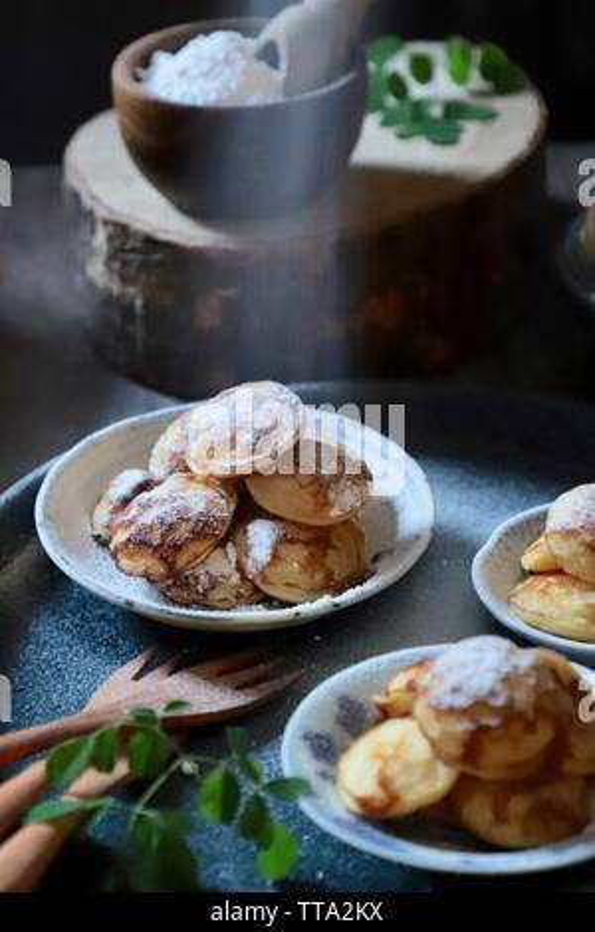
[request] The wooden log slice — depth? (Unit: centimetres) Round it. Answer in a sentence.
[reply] The wooden log slice has a depth from the camera of 107 centimetres.
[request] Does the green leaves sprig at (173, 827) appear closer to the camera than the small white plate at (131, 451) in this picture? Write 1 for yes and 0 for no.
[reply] 1
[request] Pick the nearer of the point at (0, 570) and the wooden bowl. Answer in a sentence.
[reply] Between the point at (0, 570) and the wooden bowl, the one closer to the camera is the point at (0, 570).
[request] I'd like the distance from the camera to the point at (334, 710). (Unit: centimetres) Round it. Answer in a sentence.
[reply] The distance from the camera to the point at (334, 710) is 79 centimetres.
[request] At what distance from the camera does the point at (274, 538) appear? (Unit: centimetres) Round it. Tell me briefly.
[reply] The depth of the point at (274, 538) is 85 centimetres.
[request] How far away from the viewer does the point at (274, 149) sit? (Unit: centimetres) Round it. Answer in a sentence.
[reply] The image puts the point at (274, 149) at a depth of 105 centimetres.
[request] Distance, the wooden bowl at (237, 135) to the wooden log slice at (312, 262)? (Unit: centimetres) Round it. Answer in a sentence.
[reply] From the wooden bowl at (237, 135) to the wooden log slice at (312, 262) it is 7 centimetres.
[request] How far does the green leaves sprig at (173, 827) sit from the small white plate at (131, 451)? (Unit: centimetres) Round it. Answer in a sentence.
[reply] The Euclidean distance from the small white plate at (131, 451) to the green leaves sprig at (173, 827) measures 23 centimetres.
